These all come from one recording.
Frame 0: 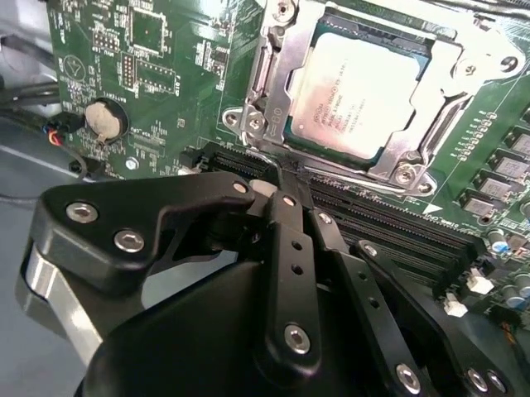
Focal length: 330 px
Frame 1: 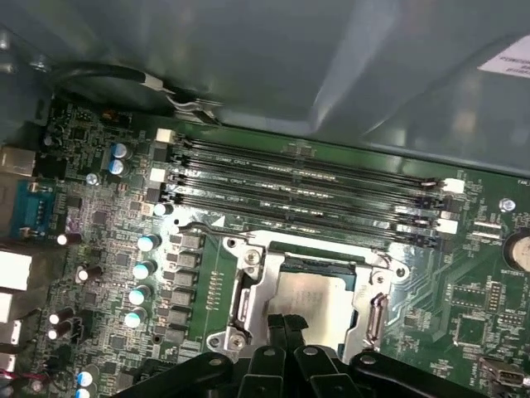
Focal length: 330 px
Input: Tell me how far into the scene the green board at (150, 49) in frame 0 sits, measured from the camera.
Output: 147 mm
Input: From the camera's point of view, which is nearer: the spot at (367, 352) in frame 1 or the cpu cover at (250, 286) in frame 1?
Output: the spot at (367, 352) in frame 1
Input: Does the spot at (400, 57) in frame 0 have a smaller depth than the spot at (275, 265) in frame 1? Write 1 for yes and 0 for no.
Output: 1
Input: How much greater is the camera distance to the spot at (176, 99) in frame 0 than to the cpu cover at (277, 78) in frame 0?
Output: 25 mm
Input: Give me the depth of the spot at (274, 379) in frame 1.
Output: 91 mm
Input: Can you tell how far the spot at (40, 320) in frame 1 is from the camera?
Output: 180 mm
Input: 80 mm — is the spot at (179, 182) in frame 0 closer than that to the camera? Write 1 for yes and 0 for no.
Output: 0
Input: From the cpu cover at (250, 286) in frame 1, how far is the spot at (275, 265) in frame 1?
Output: 18 mm
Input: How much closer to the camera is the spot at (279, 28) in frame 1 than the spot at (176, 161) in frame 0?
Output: 94 mm
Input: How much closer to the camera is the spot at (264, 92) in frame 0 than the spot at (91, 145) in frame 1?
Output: 45 mm
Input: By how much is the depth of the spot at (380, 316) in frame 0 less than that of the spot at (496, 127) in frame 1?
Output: 36 mm
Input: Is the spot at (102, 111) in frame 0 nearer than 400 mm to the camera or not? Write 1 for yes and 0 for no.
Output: 1
